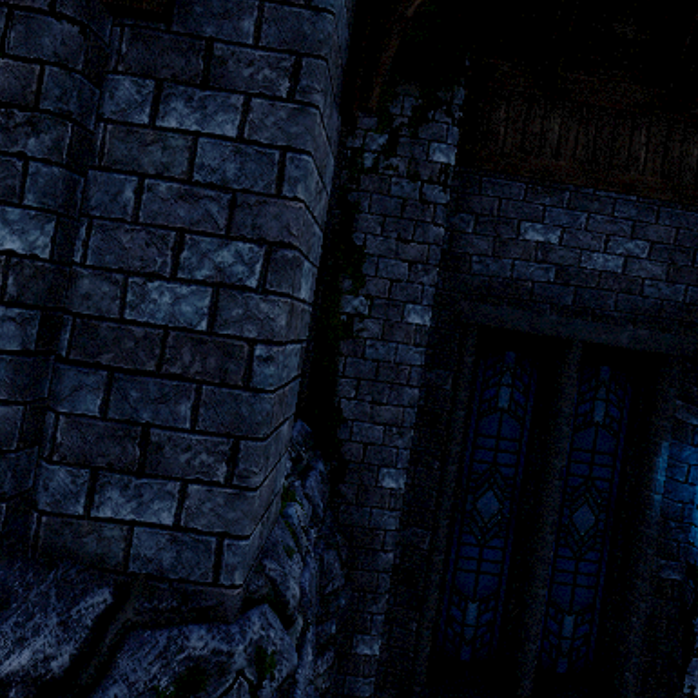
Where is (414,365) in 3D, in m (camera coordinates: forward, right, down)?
(5.22, 0.61, 0.13)

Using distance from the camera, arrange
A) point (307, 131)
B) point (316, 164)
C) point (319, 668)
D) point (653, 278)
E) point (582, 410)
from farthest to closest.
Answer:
point (582, 410) → point (653, 278) → point (319, 668) → point (316, 164) → point (307, 131)

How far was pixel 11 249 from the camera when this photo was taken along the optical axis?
2312mm

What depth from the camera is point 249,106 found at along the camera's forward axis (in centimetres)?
223

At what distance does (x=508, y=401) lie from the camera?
19.1 ft

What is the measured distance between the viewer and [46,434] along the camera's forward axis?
2.36 m

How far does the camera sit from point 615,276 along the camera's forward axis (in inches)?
211

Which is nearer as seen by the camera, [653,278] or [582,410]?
[653,278]

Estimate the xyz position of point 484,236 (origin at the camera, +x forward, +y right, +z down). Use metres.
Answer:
(5.41, 1.33, -1.10)

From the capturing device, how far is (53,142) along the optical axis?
90.6 inches

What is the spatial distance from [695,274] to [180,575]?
524cm

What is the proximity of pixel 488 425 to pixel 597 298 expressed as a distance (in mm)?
1665

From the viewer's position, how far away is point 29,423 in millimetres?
2447

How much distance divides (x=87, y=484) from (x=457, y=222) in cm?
408

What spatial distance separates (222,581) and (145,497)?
43 cm

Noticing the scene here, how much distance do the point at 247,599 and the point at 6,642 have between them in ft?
2.62

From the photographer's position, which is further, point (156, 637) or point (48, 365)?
point (48, 365)

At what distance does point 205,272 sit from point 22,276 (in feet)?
2.21

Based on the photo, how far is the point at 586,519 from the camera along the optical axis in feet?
19.1

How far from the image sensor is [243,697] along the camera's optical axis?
2.25 meters

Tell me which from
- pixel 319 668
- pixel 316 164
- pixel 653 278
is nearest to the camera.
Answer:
pixel 316 164

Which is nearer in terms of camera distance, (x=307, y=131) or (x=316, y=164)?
(x=307, y=131)

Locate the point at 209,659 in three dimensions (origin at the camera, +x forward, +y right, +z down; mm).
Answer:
(2240, -486, 1109)
